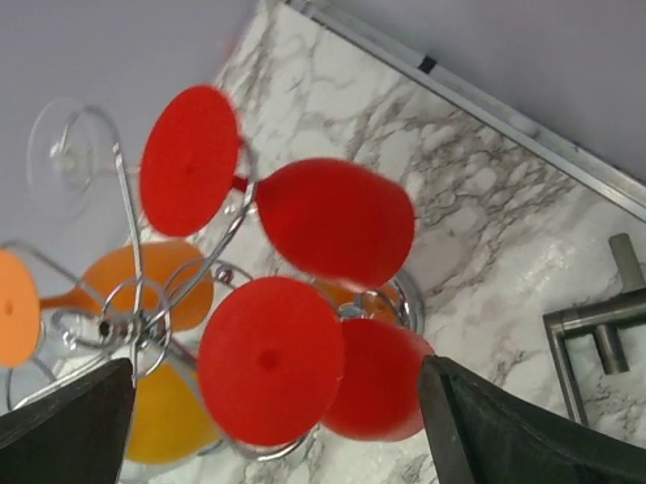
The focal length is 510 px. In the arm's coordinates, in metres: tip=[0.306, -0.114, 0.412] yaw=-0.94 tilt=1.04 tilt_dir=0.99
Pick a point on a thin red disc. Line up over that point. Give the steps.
Thin red disc: at (272, 340)
Going straight down, the gripper lands at: (508, 342)
Gap right in the image ≈ -0.044 m
Gap up in the image ≈ 0.008 m
Image right, in the arm's axes = (cos(yaw), sin(yaw)) = (cos(-0.94), sin(-0.94)) = (0.590, -0.808)
Image up, in the arm's axes = (-sin(yaw), cos(yaw)) = (0.808, 0.590)
Move = gap right × image right + gap up × image up = -0.044 × (0.590, -0.808) + 0.008 × (0.808, 0.590) = (-0.019, 0.040) m
Goal = tip + move = (0.306, -0.114) + (-0.019, 0.040) = (0.287, -0.074) m
Distance to move = √((-0.019)² + 0.040²) = 0.044 m
Lined up before moving (within 0.02 m)? 0.044 ≥ 0.02, so no
